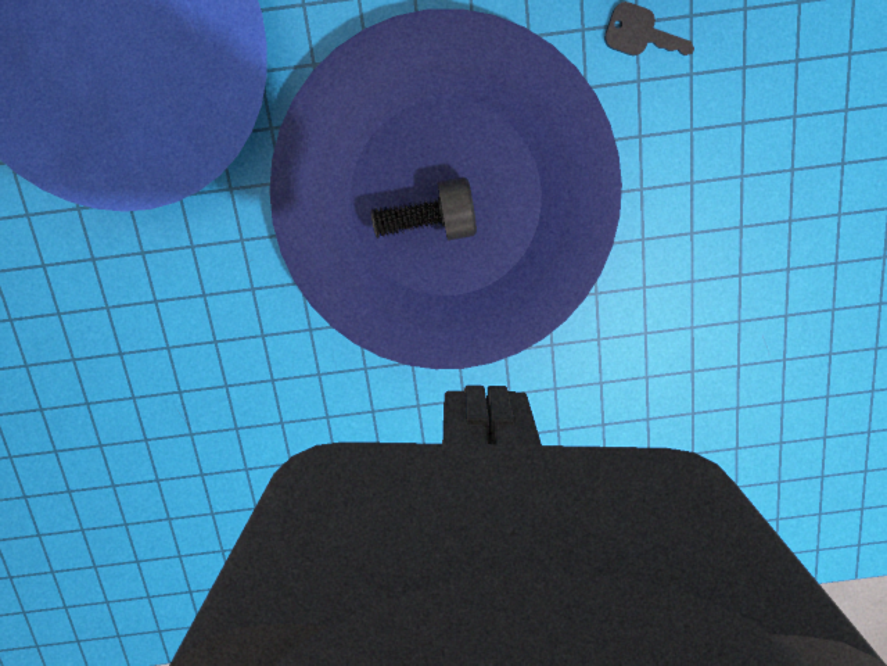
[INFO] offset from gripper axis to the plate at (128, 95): Left 0.173 metres / up 0.097 metres.
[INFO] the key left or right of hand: Right.
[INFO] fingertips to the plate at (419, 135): 0.196 metres.
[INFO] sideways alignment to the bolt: Left 0.013 metres.
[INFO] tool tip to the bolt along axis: 0.147 metres.
